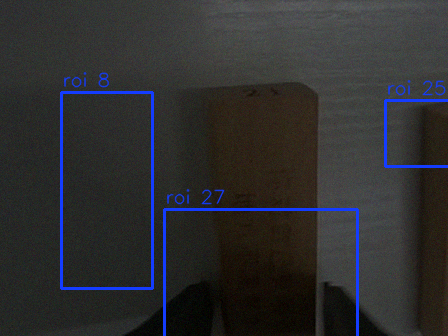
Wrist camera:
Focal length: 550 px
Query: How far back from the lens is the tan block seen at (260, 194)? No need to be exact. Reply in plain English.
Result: Roughly 13 cm from the viewpoint.
